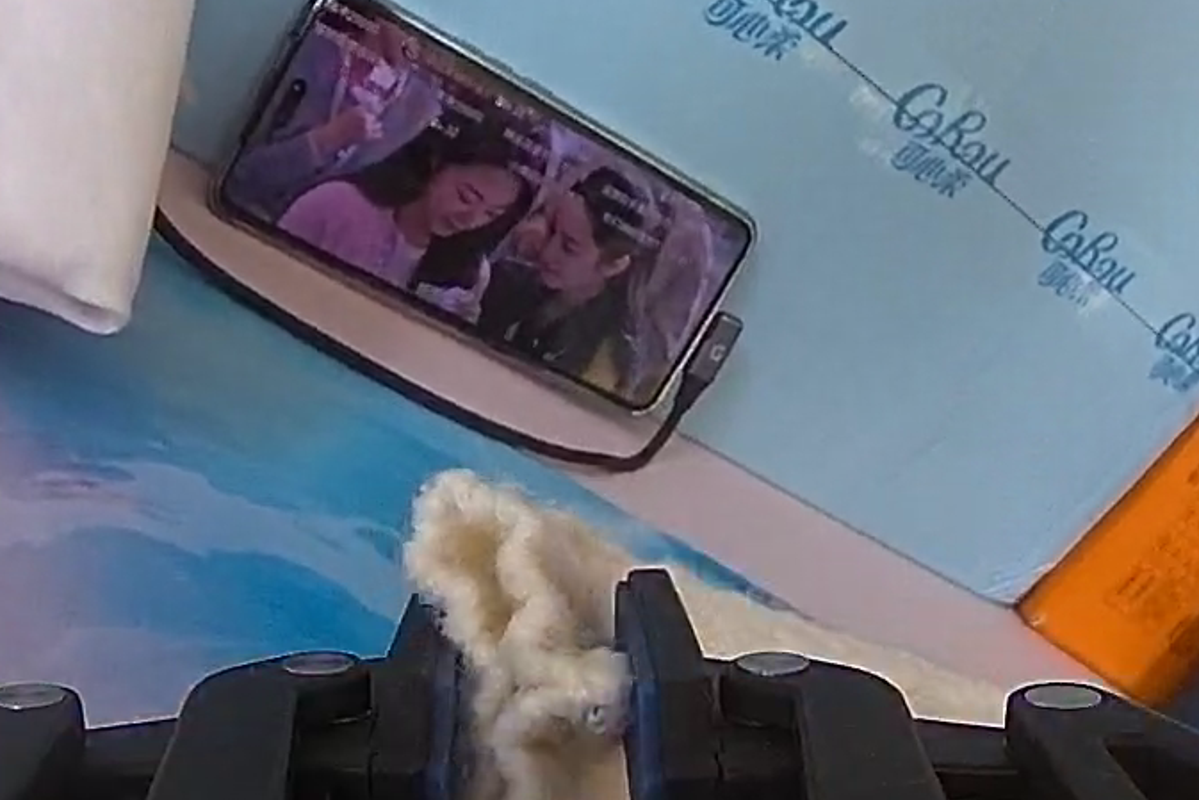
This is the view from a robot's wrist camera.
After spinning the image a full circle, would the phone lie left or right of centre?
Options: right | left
left
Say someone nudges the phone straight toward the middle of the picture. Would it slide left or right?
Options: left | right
right
